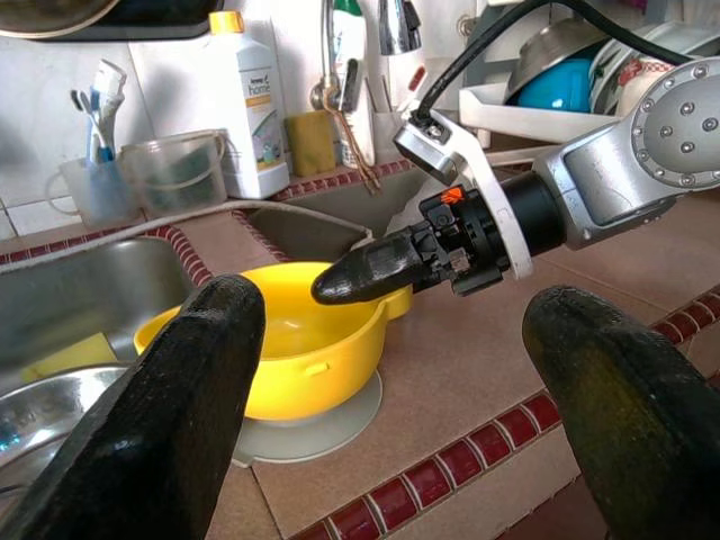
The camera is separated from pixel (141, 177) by 54 cm.
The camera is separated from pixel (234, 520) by 20 cm.
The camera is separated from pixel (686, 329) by 31 cm.
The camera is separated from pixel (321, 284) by 26 cm.
